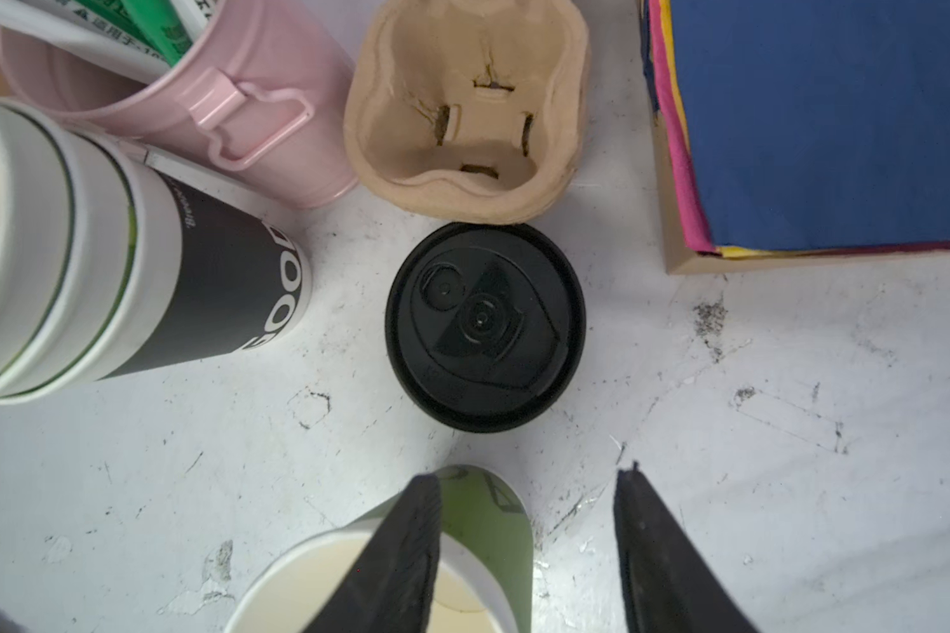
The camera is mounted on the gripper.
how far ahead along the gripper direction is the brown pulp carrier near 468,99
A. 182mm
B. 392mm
A. 182mm
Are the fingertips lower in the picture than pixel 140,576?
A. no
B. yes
A. no
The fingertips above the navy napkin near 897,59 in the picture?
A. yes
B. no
B. no
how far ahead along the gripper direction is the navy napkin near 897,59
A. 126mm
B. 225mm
A. 126mm
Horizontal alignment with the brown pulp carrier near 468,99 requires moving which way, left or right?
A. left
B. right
A. left
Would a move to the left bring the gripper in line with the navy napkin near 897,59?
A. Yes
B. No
B. No
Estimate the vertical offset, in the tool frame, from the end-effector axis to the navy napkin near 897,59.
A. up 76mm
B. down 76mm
A. up 76mm
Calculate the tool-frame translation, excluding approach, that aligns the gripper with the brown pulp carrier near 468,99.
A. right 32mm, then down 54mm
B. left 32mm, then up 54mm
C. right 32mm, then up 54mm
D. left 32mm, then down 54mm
B. left 32mm, then up 54mm
